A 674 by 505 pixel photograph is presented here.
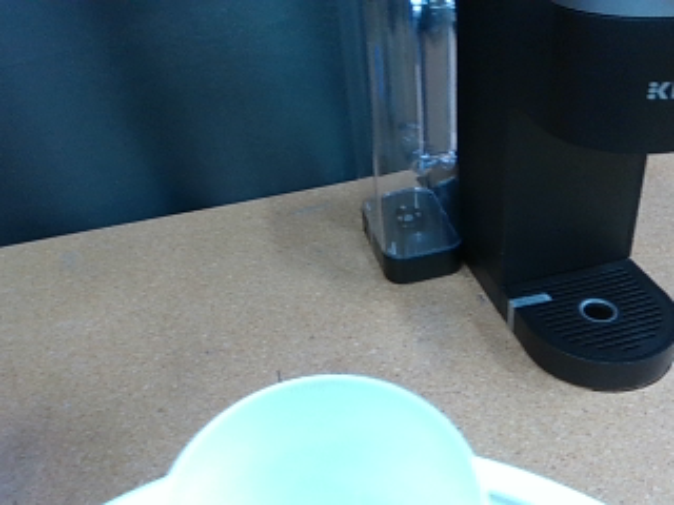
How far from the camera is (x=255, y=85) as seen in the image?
695 mm

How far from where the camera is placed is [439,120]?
471mm

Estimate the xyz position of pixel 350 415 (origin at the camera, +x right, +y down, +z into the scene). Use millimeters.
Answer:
(1, 44, 171)

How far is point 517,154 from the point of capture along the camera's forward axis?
471mm

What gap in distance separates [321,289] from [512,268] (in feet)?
0.595

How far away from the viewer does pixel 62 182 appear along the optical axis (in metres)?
0.715

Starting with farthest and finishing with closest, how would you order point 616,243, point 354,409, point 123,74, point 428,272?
1. point 123,74
2. point 428,272
3. point 616,243
4. point 354,409

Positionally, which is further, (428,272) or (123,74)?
(123,74)

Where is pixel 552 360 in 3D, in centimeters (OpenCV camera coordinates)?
(15.5, 8.3, 49.1)

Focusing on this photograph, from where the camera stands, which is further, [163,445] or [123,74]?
[123,74]

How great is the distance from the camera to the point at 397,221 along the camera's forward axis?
580mm

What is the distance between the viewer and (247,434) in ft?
0.550

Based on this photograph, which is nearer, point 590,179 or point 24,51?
point 590,179

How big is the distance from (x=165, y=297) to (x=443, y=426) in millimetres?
510

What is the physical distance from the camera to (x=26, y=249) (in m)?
0.721

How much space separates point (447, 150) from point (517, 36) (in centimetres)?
10.1

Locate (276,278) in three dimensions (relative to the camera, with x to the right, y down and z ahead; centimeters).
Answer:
(-6.9, 2.7, 63.2)

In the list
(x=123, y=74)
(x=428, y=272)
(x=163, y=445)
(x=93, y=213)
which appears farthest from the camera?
(x=93, y=213)

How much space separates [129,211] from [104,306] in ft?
0.532

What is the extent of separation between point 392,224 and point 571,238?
0.152 metres

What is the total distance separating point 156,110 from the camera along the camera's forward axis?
0.692m

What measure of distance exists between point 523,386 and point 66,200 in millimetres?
530

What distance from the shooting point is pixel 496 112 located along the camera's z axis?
1.540 ft
